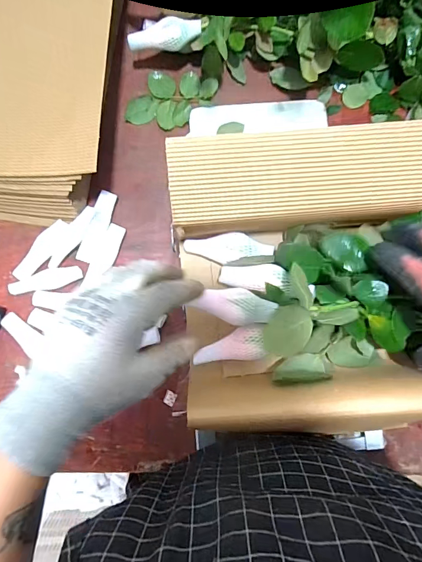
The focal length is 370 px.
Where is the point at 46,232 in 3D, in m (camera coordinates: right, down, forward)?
(-0.198, -0.058, 0.447)

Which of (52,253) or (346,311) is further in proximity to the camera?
(52,253)

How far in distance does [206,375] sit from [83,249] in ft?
0.74

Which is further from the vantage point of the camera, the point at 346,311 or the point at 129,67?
the point at 129,67

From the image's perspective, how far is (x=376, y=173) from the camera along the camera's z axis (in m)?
0.30

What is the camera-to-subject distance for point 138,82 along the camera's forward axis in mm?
491

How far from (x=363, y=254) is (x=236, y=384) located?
0.535 ft

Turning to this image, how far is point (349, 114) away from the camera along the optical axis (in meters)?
0.49

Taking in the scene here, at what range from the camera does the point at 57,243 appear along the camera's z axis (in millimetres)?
447

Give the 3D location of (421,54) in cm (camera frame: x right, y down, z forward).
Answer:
(24.8, -26.8, 43.7)

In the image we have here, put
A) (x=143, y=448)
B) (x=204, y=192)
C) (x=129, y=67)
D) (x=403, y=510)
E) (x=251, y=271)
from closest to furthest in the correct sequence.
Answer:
(x=403, y=510) < (x=204, y=192) < (x=251, y=271) < (x=143, y=448) < (x=129, y=67)

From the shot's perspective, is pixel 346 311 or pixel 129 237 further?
pixel 129 237

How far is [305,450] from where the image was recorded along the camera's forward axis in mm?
292

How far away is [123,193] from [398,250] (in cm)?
32.9

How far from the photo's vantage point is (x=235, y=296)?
31.2 cm

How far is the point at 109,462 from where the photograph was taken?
44.4 cm

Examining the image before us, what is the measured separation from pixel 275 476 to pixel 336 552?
0.08 meters

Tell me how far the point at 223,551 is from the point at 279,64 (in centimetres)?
53.4

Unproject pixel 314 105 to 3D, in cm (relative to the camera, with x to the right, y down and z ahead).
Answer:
(13.2, -22.5, 47.5)

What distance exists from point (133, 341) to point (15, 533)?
13.4 centimetres

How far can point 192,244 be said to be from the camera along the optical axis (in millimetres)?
354

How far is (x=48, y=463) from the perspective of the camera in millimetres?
221

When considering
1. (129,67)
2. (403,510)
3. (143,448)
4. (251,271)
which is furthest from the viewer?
(129,67)
